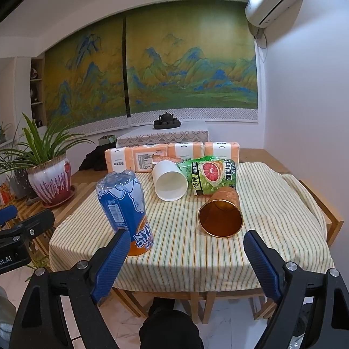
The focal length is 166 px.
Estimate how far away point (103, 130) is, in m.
1.80
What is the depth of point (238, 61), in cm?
136.6
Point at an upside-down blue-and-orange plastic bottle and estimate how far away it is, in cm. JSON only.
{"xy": [126, 209], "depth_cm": 20.4}
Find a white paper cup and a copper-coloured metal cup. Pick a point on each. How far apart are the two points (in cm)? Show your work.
White paper cup: pixel (169, 182), depth ≈ 36.7 cm
Copper-coloured metal cup: pixel (220, 214), depth ≈ 32.0 cm
Difference across the image ≈ 12.2 cm
Depth difference = 36.7 - 32.0 = 4.7 cm
Total distance = sqrt(difference across the image^2 + depth difference^2) = sqrt(12.2^2 + 4.7^2) = 13.1 cm
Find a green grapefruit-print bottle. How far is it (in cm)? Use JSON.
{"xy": [212, 175], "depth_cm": 34.7}
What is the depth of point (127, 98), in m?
1.63
